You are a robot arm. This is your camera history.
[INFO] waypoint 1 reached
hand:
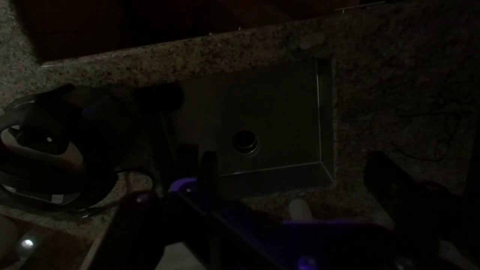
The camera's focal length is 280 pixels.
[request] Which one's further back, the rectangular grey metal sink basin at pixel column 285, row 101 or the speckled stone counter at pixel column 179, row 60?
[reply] Of the rectangular grey metal sink basin at pixel column 285, row 101 and the speckled stone counter at pixel column 179, row 60, the one sitting further away is the rectangular grey metal sink basin.
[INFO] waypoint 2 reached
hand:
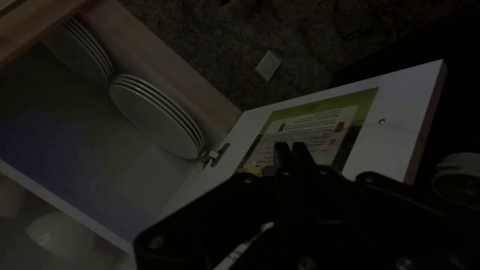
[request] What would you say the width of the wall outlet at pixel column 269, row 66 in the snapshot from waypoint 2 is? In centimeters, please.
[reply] The wall outlet at pixel column 269, row 66 in the snapshot from waypoint 2 measures 7.0 cm across.
